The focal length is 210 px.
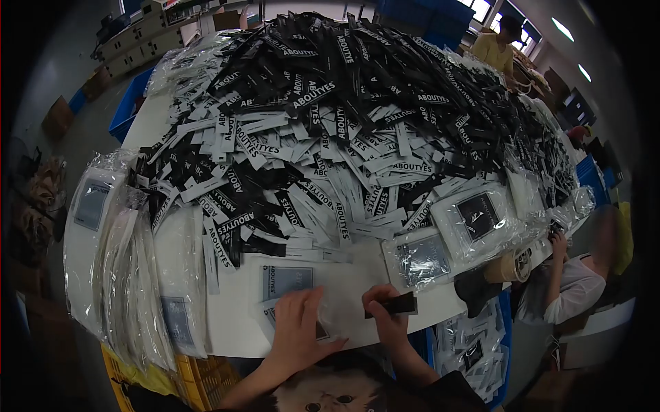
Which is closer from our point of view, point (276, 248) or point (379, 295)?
point (379, 295)

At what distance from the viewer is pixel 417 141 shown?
0.41 meters

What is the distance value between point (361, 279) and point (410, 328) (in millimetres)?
198

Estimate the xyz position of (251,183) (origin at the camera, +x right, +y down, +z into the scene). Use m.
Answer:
(-0.147, -0.043, 0.396)

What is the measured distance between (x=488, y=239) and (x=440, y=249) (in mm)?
107

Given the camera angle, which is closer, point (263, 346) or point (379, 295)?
point (379, 295)

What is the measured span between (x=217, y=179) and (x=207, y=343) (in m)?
0.33

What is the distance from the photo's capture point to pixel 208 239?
1.220 ft

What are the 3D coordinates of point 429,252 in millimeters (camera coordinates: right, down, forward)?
(206, 95, 378)

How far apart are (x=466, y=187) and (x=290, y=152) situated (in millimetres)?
370

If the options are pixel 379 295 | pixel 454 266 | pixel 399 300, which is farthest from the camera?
pixel 454 266

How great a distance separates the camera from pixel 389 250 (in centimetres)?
40.3

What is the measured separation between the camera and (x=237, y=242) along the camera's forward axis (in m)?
0.38

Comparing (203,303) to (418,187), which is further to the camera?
(418,187)

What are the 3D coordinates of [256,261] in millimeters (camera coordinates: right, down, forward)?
(-138, 111, 388)

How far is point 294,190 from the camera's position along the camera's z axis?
1.475ft

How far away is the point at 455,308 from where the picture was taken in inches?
16.43

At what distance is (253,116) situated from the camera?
0.33 metres

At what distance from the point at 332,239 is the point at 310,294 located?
16.4 cm

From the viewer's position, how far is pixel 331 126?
37.1 centimetres

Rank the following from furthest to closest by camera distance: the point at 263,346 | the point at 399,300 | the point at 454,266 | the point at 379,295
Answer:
the point at 454,266 → the point at 263,346 → the point at 379,295 → the point at 399,300

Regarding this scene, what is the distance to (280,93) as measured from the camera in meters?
0.33

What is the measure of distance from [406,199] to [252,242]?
0.34 meters
